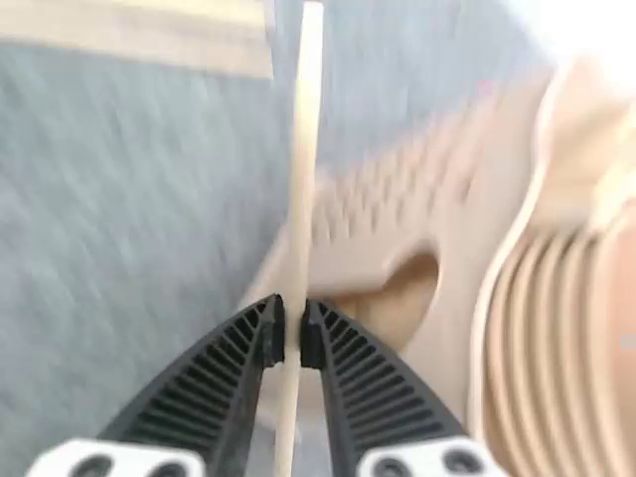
**Please identify which of pixel (248, 347) and pixel (271, 211) is nearest the camera.**
pixel (248, 347)

**How much distance separates the camera from pixel (580, 17), in centimetres?**
46.8cm

**How far do you reckon pixel (271, 211) is from pixel (580, 17), in centimetres?**
42.4cm

**Please report the distance between the lens and pixel (86, 376). [centimetres]**
19.7cm

**what is distance of pixel (161, 214) to the camera
[centimetres]**
22.4cm

